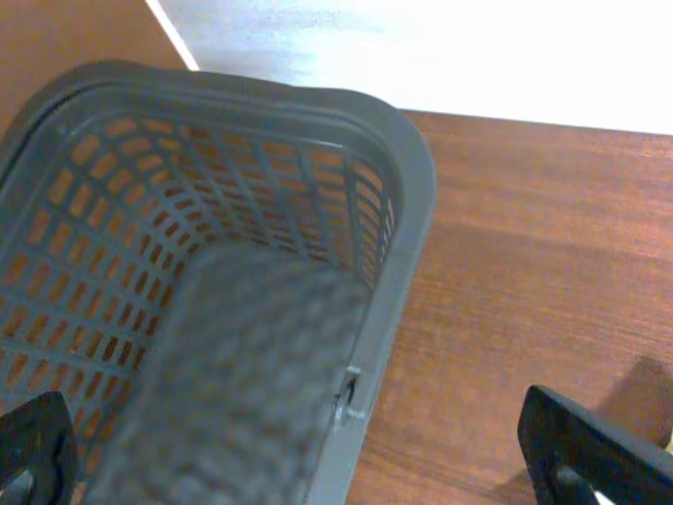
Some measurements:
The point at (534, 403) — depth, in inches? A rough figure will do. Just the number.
4
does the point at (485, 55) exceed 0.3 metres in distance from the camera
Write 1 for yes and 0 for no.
1
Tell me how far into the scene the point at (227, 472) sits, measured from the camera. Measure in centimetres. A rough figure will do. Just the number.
45
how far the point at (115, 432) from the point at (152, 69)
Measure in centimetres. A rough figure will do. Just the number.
38
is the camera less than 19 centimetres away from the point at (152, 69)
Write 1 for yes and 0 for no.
0
